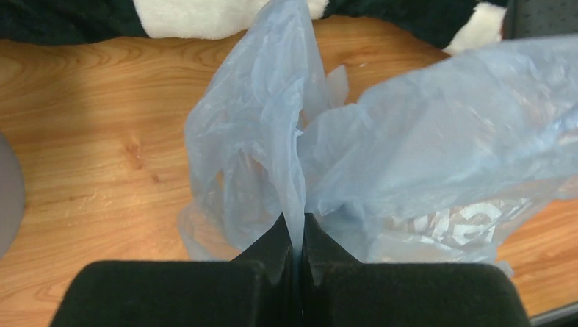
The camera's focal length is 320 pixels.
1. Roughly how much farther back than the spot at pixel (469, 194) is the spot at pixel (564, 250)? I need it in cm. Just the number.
22.9
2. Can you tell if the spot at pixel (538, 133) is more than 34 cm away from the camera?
no
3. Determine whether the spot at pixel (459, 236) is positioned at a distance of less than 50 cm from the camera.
yes
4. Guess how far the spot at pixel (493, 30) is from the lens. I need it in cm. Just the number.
30.6
